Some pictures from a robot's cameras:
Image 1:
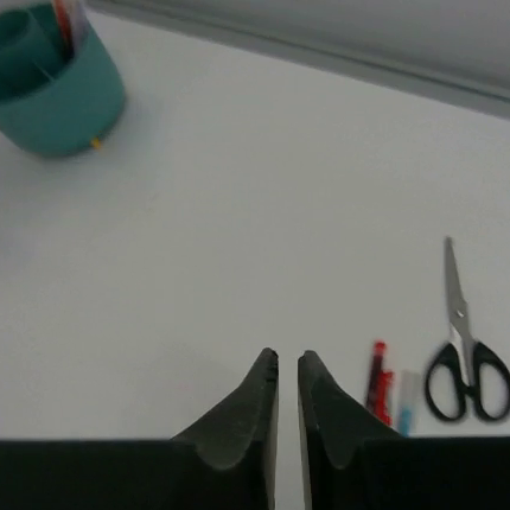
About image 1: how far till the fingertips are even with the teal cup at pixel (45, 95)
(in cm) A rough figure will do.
35 centimetres
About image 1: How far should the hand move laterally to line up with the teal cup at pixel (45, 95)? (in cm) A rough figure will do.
Left 23 centimetres
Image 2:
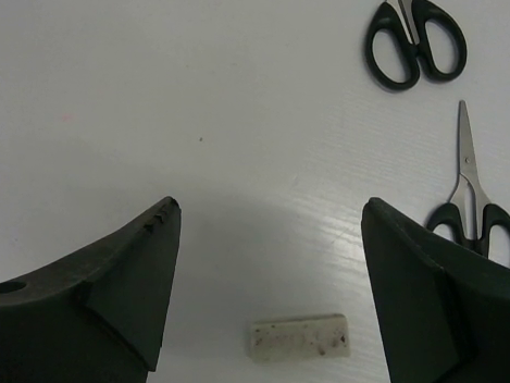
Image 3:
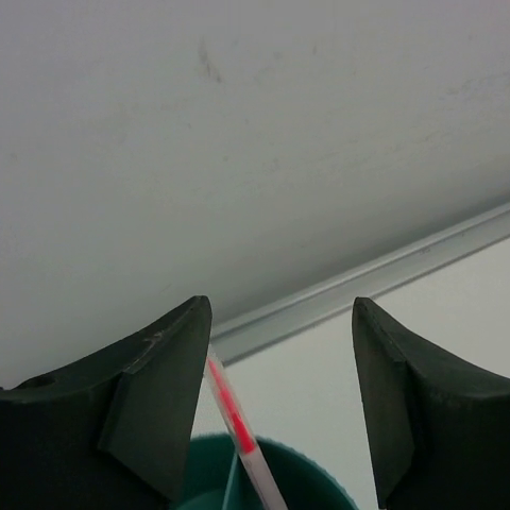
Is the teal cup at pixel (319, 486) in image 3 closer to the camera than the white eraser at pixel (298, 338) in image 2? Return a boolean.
True
